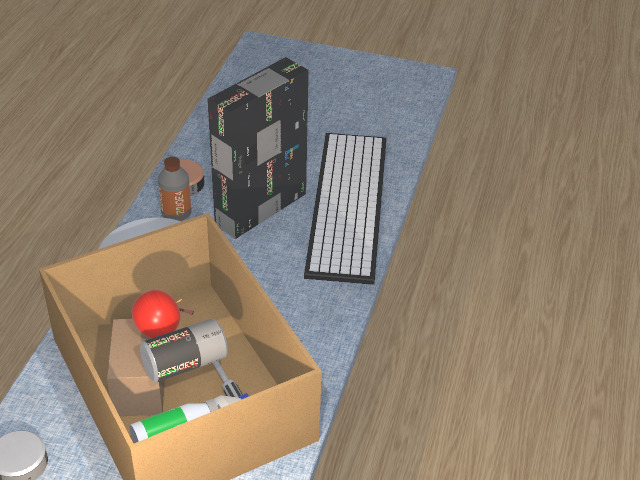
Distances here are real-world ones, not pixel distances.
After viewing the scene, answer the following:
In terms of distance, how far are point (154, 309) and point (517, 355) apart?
130.8 centimetres

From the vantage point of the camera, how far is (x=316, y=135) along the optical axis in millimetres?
2266

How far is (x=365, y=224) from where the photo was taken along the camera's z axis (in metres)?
2.038

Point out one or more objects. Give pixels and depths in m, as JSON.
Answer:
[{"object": "keyboard", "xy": [347, 210], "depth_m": 2.067}, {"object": "bottle", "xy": [174, 190], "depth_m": 1.999}]

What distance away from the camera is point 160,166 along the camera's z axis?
217.5 cm

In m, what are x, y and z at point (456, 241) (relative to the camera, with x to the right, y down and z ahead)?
(0.388, 0.004, 3.002)

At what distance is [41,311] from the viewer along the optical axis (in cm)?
276.3

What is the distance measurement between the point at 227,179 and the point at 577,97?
194.7 cm

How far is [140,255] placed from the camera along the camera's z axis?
178.8 cm

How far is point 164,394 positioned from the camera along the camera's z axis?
173.4cm

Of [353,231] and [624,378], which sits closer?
[353,231]

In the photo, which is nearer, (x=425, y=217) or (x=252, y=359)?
(x=252, y=359)

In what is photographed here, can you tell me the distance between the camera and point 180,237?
1809 mm

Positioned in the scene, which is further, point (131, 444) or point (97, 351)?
point (97, 351)

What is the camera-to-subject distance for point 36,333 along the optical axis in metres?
2.706

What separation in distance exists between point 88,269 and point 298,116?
0.494 m

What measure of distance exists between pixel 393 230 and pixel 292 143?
0.850 feet

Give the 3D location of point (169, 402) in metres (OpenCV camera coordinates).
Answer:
(-0.245, 0.265, 1.722)
